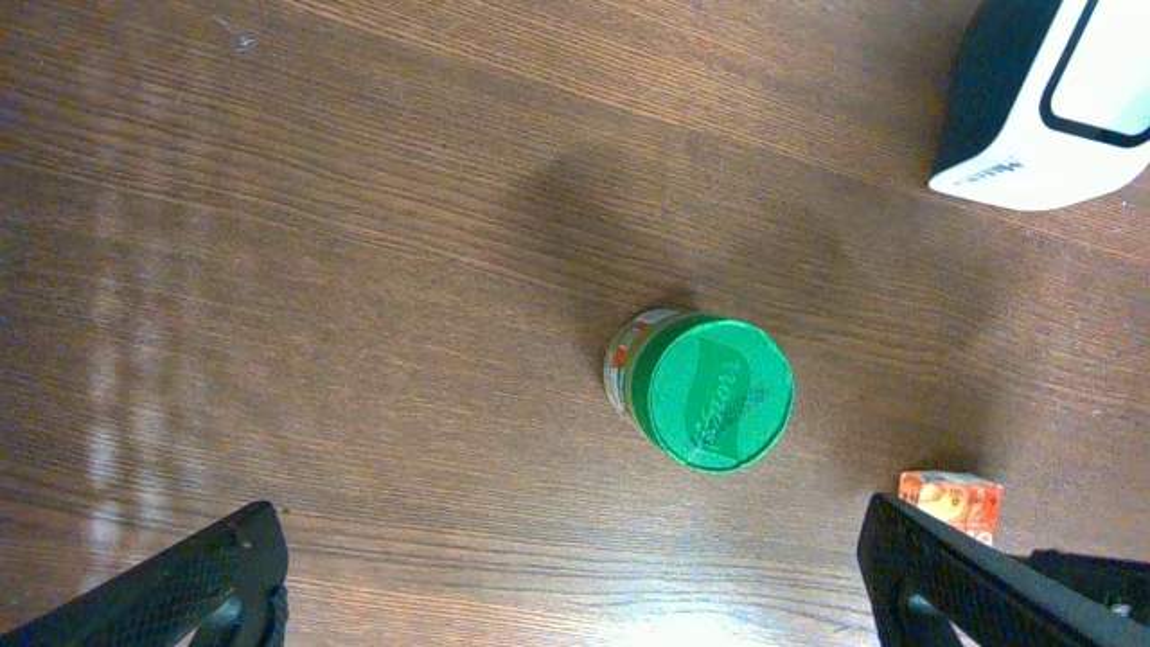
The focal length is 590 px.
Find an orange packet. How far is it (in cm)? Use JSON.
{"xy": [956, 496], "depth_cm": 34.2}
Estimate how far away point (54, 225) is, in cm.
26.9
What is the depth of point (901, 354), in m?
0.353
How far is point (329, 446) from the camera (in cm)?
29.8
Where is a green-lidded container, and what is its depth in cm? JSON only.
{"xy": [696, 369], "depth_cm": 24.2}
